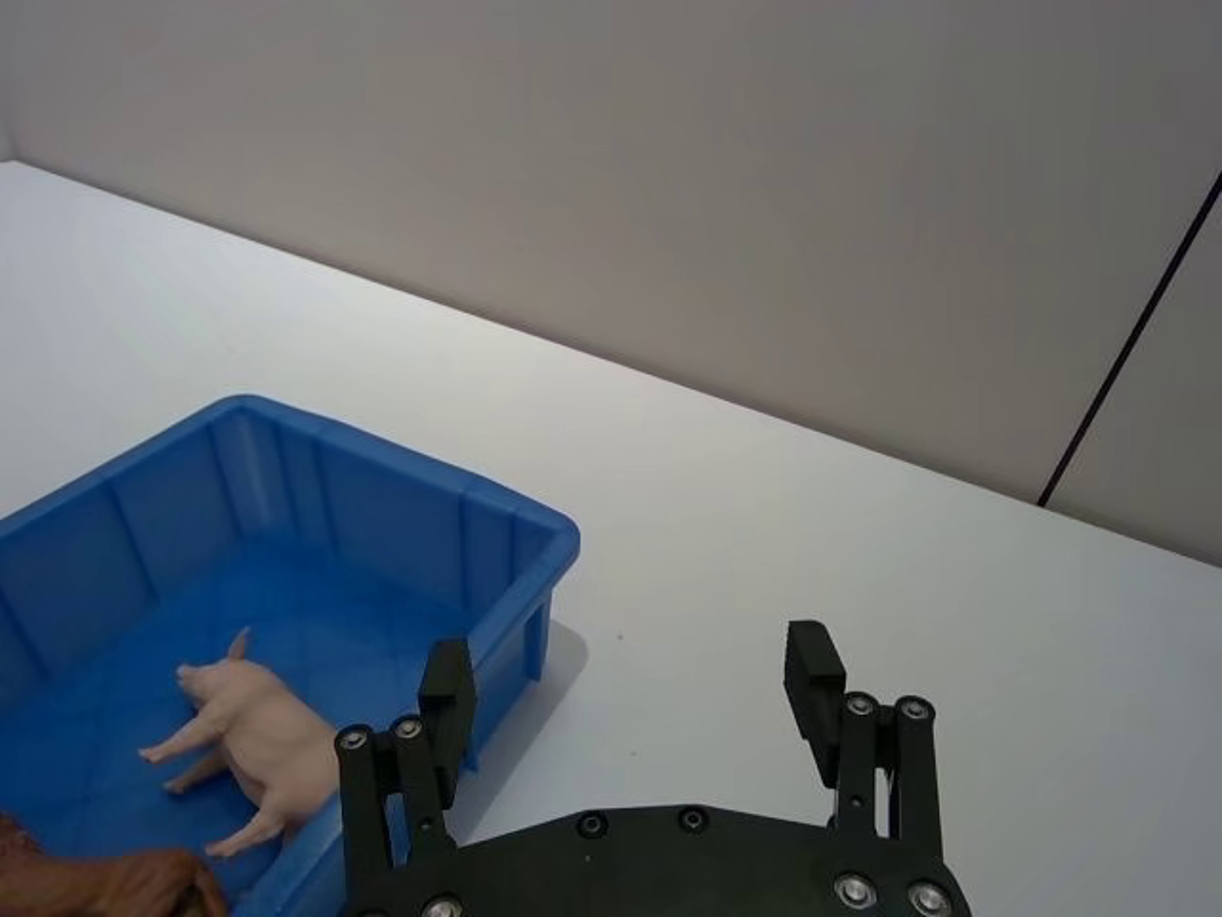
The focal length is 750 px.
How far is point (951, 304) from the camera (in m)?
0.45
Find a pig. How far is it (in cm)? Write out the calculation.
Pixel: (251, 723)
Edge pixels: (172, 792), (303, 702)
Span in the image = √((303 − 172)² + (792 − 702)²) = 159 px
Physical span ≈ 5.3 cm
Depth = focal length × physical span ÷ span in the image = 750 × 5.3 ÷ 159 = 25.0 cm
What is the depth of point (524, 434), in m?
0.45
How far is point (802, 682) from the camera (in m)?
0.16
